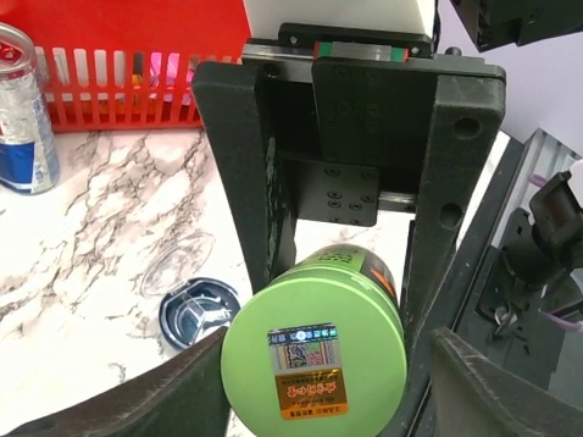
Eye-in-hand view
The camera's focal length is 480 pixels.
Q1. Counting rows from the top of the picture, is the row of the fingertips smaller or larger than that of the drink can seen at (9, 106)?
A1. Larger

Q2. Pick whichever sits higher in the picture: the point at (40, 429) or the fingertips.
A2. The fingertips

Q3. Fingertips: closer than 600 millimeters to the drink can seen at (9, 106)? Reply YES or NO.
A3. YES

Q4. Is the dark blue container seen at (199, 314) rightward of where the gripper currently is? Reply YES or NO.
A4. NO

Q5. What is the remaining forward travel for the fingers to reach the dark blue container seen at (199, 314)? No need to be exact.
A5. Around 0.16 meters

